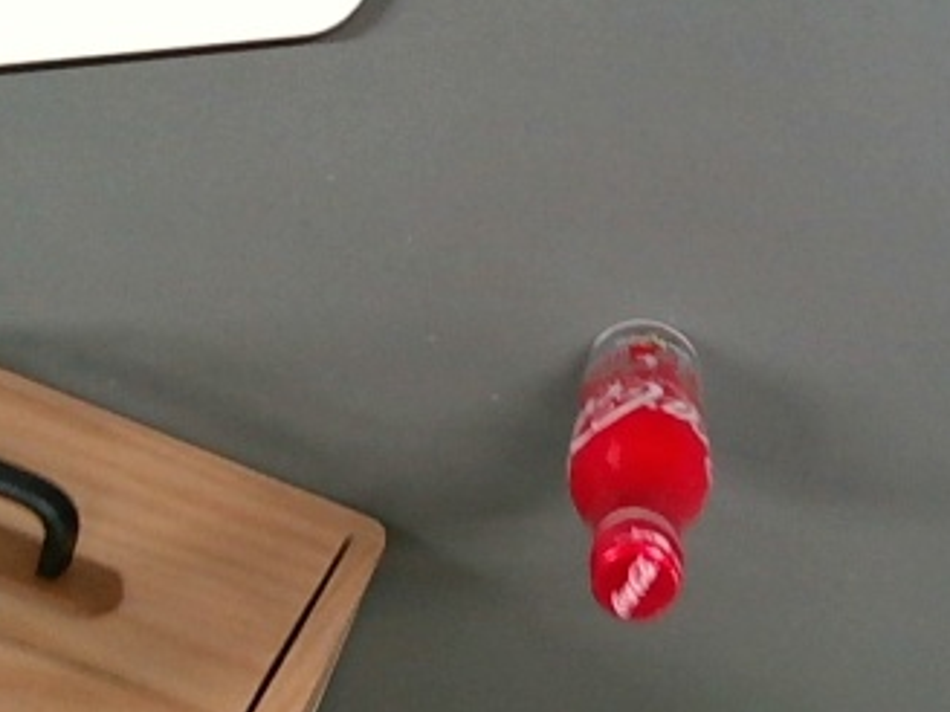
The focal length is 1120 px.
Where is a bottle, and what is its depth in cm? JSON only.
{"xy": [638, 464], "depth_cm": 37.7}
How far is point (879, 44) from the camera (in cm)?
45.6
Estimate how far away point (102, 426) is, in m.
0.50
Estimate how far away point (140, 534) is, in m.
0.44
